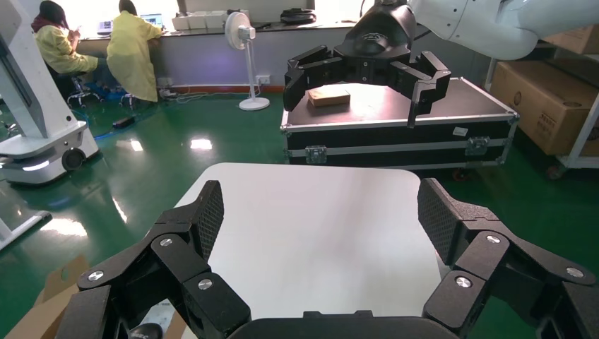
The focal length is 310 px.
lens-to-spot at (77,193) distance: 6.9 feet.
line length the spot at (436,133) to the spot at (77,193): 7.7 feet.
Distance (the spot at (547,241), the spot at (513,320)): 1.7 feet.
the spot at (252,295)/the spot at (573,123) closer to camera: The spot at (252,295).
larger camera distance the spot at (515,195) or the spot at (513,320): The spot at (515,195).
range the spot at (515,195) to the spot at (573,123): 1.6 feet.
distance camera to the spot at (436,133): 5.4 feet.
